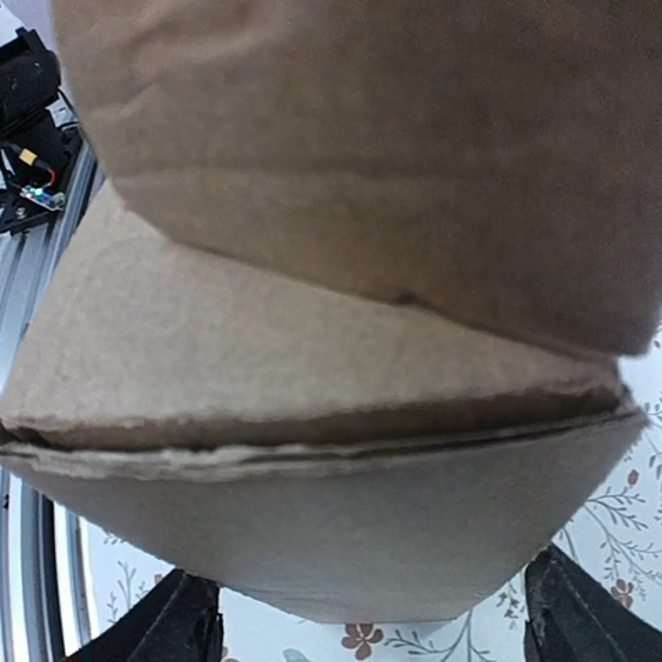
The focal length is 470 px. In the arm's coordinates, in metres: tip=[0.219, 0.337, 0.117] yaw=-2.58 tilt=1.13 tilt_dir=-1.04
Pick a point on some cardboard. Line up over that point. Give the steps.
Cardboard: at (288, 403)
Spot straight below the gripper: (371, 570)
Offset right in the picture ≈ -0.011 m
Offset up in the picture ≈ 0.001 m
Picture right, in the arm's axes = (cos(yaw), sin(yaw)) = (cos(-2.58), sin(-2.58)) = (-0.846, -0.533)
Picture up, in the arm's axes = (-sin(yaw), cos(yaw)) = (0.533, -0.846)
Move = offset right × picture right + offset up × picture up = -0.011 × (-0.846, -0.533) + 0.001 × (0.533, -0.846) = (0.010, 0.005) m
Goal = tip + move = (0.219, 0.337) + (0.010, 0.005) = (0.229, 0.342) m
Distance to move = √(0.010² + 0.005²) = 0.011 m
Lined up before the move (within 0.02 m)? 0.011 < 0.02, so yes
